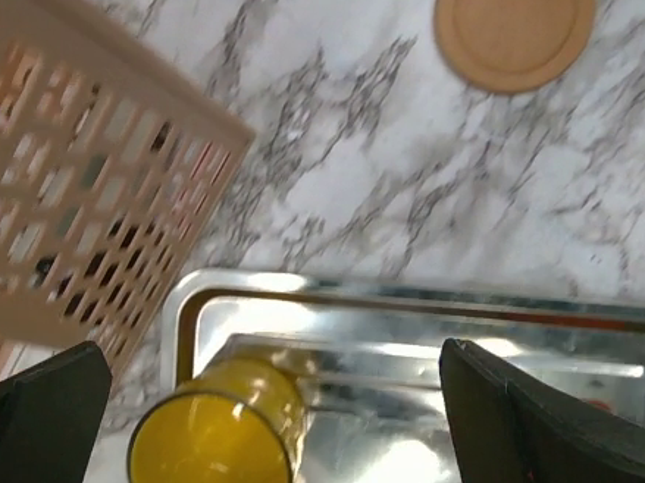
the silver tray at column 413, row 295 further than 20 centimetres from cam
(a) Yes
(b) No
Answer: (a) Yes
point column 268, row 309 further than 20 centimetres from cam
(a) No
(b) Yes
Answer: (b) Yes
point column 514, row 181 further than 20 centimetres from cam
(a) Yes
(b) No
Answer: (a) Yes
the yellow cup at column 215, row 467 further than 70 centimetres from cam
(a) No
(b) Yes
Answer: (a) No
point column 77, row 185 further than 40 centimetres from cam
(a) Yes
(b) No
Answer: (b) No
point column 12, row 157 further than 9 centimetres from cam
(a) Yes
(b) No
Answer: (a) Yes
